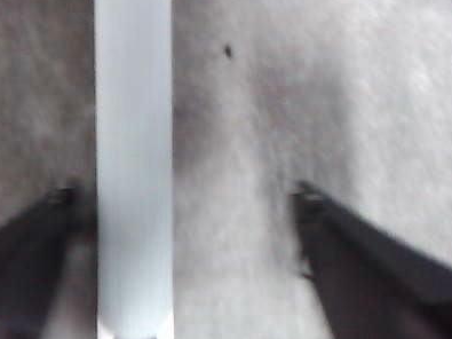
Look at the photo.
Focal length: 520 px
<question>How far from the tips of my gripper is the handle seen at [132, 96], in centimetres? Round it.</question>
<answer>The gap is 3 centimetres.</answer>
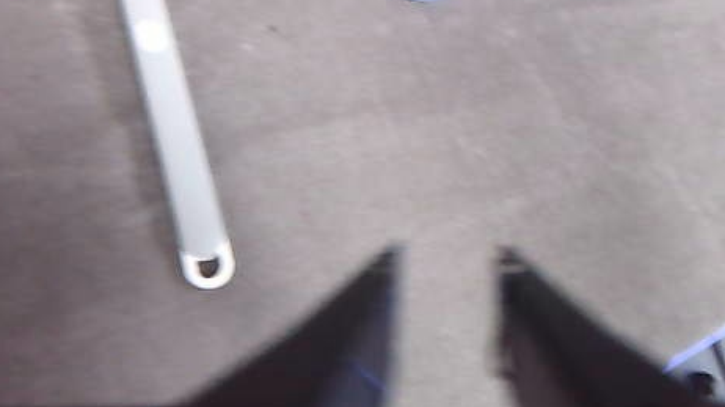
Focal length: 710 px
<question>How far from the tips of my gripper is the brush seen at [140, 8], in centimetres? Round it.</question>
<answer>The gap is 29 centimetres.</answer>
